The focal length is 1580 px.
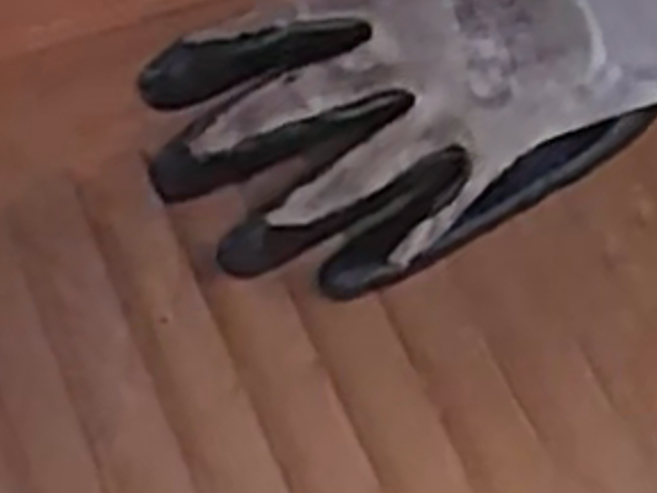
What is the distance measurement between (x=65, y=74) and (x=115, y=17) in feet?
0.09

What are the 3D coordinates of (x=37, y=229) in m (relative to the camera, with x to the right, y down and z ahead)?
(-0.096, -0.006, 0.522)

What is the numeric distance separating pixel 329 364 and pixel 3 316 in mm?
109

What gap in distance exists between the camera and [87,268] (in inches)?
20.39

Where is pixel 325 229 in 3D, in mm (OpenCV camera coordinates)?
(-1, -5, 497)

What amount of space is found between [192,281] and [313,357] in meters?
0.05

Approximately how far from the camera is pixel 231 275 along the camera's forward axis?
503mm

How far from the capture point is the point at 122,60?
21.23 inches

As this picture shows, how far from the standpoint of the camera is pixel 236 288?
504 millimetres

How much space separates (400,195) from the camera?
1.629 feet

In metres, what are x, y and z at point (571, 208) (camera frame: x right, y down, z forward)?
(0.079, -0.012, 0.516)

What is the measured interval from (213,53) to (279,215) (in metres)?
0.07

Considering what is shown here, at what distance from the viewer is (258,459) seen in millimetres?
466

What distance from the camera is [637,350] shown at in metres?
0.49

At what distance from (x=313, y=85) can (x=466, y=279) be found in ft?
0.26

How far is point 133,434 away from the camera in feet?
1.58

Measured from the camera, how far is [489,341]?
496mm

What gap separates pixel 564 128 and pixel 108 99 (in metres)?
0.15
